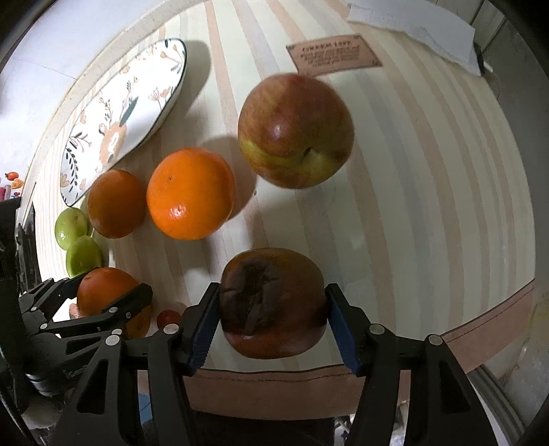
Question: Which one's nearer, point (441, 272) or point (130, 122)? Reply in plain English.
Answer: The nearer one is point (441, 272).

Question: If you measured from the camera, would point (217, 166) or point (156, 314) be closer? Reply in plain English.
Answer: Point (217, 166), by the look of it.

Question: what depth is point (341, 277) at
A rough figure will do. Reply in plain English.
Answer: About 142 mm.

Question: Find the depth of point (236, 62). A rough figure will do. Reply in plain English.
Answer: Maybe 149 mm.

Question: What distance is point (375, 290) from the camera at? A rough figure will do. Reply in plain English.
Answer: Its depth is about 137 mm.

